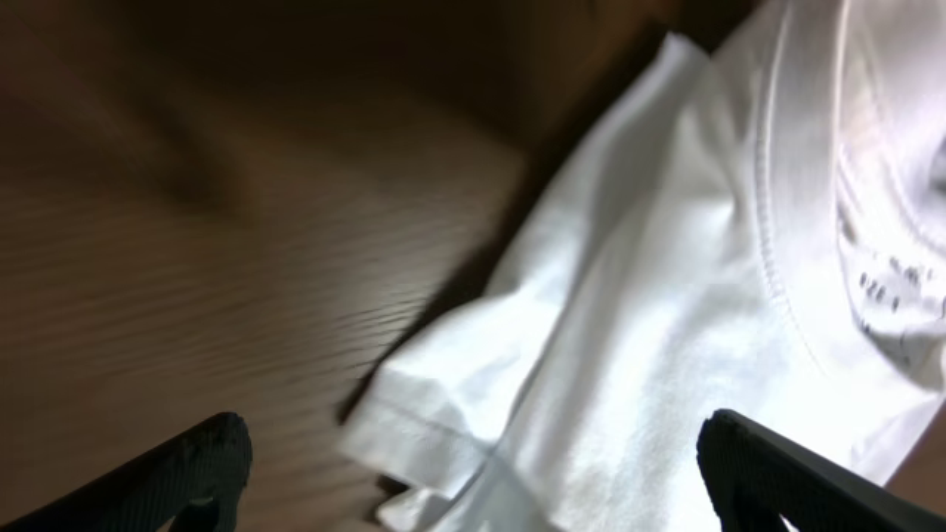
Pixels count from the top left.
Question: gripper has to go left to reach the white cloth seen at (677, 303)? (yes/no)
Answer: no

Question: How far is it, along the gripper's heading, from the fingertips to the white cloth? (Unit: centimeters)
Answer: 8.2 centimeters

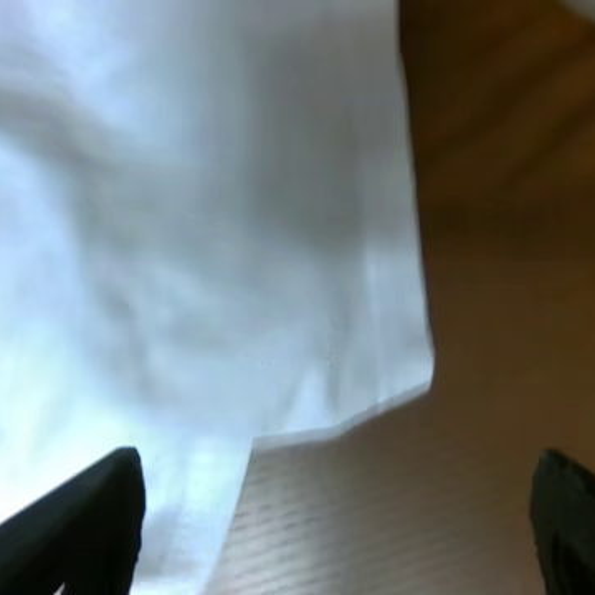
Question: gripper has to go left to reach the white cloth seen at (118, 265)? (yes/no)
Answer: yes

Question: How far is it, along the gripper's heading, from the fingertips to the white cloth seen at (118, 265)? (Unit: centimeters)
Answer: 9.9 centimeters

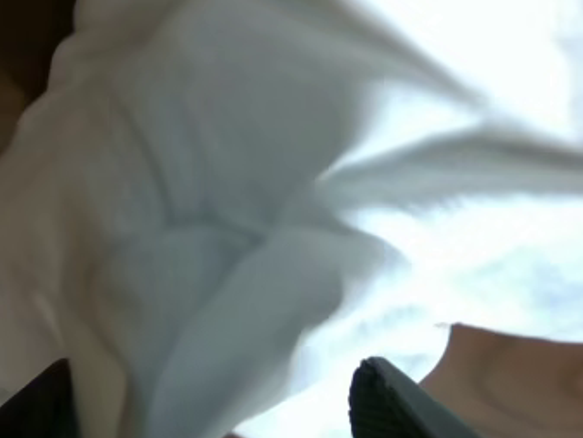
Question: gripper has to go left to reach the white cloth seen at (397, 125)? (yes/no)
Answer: no

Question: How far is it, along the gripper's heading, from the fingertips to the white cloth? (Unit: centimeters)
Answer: 9.8 centimeters

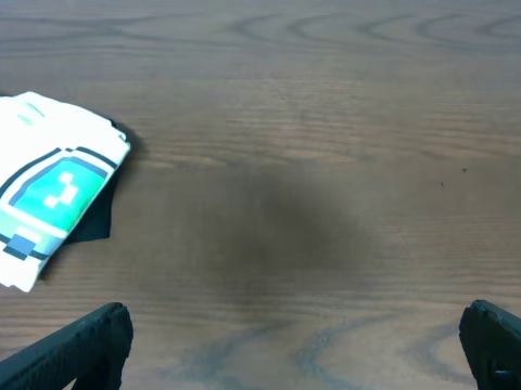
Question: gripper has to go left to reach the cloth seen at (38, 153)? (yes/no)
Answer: yes

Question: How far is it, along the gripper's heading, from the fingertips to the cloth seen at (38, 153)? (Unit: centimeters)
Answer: 24.3 centimeters

